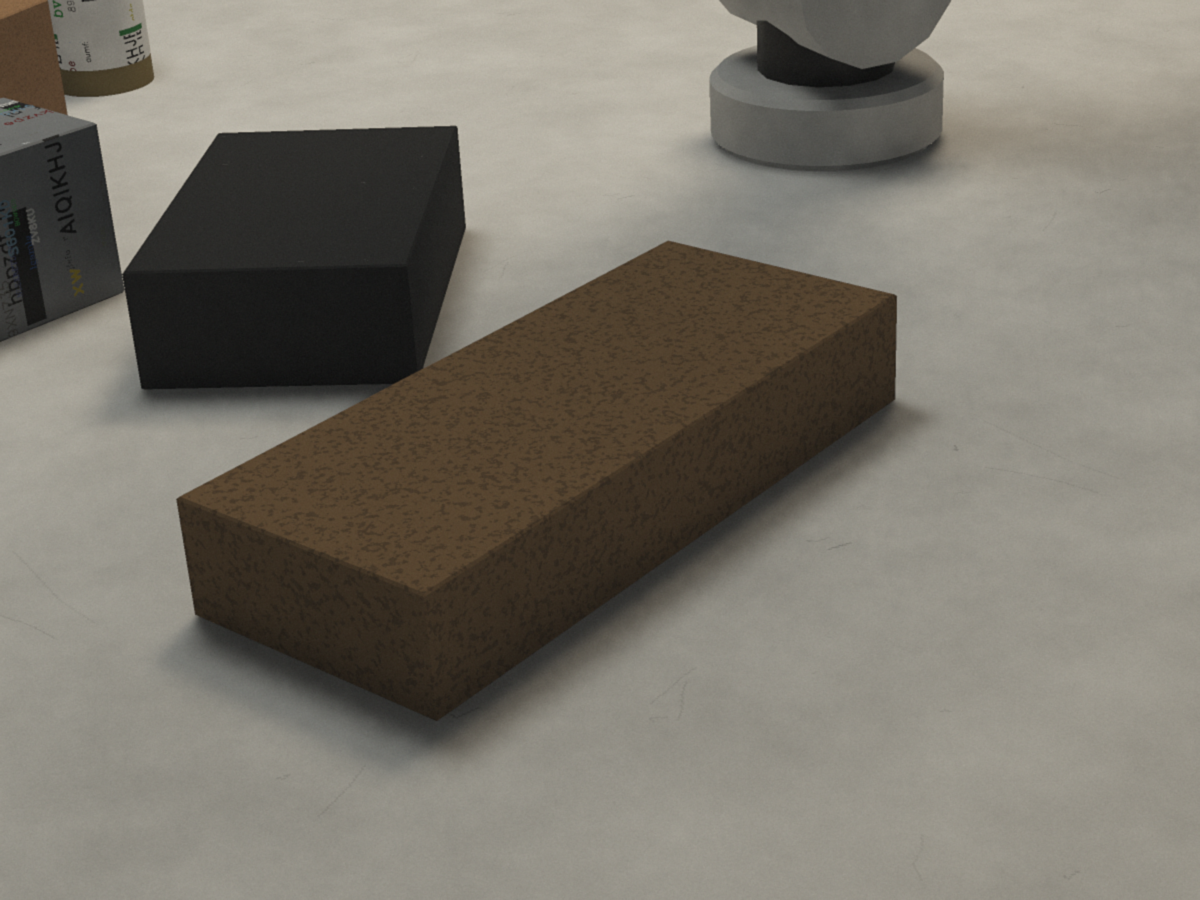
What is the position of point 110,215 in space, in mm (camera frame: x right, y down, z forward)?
(-207, -99, 866)

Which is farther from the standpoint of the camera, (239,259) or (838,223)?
(838,223)

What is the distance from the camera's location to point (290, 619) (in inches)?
23.90

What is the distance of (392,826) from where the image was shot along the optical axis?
1.771ft

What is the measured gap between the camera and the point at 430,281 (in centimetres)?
81.9

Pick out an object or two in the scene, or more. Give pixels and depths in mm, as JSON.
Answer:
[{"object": "box", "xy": [535, 471], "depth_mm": 623}]

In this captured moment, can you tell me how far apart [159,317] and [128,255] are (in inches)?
6.14

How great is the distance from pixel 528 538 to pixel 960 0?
74.5 centimetres

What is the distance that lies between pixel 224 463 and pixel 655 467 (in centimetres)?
18.0

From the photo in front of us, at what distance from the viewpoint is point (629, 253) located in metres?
0.894

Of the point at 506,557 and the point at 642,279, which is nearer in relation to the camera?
the point at 506,557

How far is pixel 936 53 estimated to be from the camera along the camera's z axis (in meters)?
1.139

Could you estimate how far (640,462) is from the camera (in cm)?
62.9

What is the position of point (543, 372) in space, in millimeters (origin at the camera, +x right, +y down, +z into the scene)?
(-19, -26, 687)

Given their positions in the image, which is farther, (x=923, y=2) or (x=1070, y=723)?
(x=923, y=2)

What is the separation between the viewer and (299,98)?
1122 millimetres

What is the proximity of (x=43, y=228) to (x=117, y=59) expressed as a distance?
32.5cm

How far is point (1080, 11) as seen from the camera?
120.0 cm
